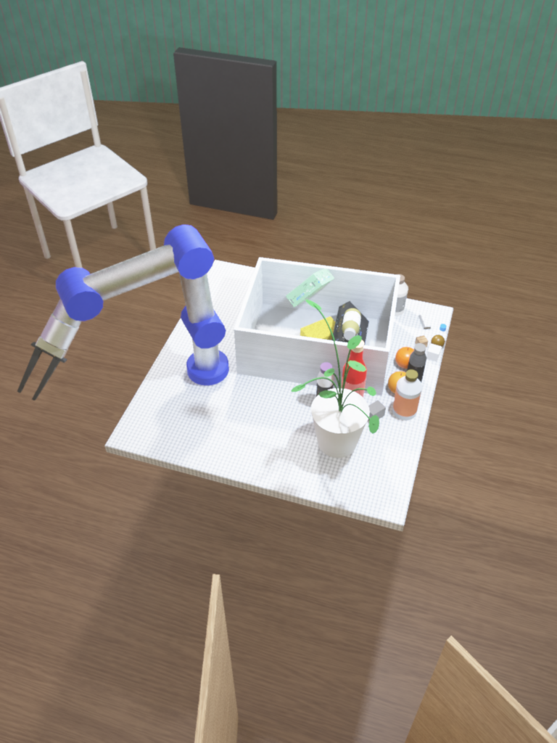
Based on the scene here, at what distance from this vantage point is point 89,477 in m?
2.700

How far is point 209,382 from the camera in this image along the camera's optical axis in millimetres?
1962

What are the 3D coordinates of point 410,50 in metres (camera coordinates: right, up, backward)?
(0.770, 1.876, -4.262)

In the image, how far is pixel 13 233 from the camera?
146.25 inches

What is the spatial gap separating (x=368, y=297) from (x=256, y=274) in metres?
0.331

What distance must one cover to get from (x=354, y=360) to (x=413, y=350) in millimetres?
216

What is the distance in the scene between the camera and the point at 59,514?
8.502 ft

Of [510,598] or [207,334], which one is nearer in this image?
[207,334]

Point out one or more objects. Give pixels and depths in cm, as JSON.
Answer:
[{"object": "cube", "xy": [434, 352], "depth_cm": 201.4}, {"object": "block", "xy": [376, 409], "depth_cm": 187.1}]

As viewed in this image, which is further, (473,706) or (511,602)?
(511,602)

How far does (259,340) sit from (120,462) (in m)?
1.097

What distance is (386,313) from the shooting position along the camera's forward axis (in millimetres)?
2121

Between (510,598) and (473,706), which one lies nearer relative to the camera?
(473,706)

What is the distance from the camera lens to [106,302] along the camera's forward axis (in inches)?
132.03

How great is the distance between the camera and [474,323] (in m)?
3.252

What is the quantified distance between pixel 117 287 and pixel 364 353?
0.630 metres

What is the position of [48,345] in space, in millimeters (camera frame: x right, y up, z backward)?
(-547, 63, -1736)

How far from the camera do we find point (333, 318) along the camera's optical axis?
2.148 m
